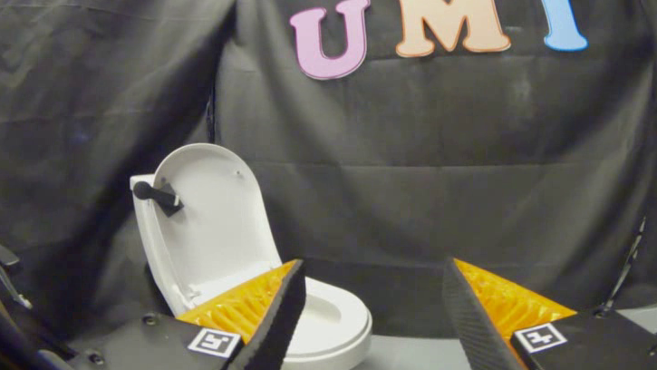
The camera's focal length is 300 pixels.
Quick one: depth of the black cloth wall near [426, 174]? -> The depth is 81.9 centimeters.
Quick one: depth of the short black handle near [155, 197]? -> The depth is 60.6 centimeters.
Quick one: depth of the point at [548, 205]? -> The depth is 68.0 centimeters.
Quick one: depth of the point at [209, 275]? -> The depth is 73.9 centimeters.
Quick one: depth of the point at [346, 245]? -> The depth is 97.1 centimeters.
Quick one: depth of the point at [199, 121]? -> The depth is 102.5 centimeters.
